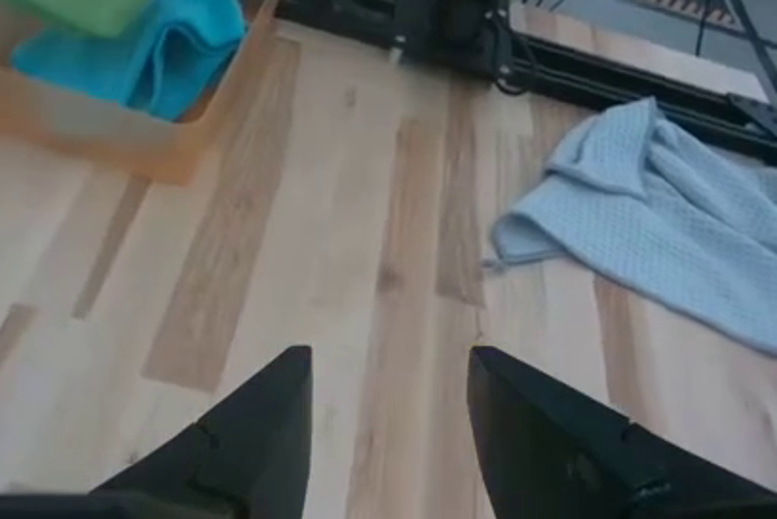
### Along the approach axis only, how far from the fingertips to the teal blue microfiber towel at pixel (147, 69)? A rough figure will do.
Around 0.38 m forward.

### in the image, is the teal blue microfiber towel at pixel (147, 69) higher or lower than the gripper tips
In the image, the teal blue microfiber towel at pixel (147, 69) appears higher than the gripper tips.

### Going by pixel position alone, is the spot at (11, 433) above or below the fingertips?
The spot at (11, 433) appears below the fingertips in the photo.

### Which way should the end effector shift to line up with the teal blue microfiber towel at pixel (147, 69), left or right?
Left, judging by the image.

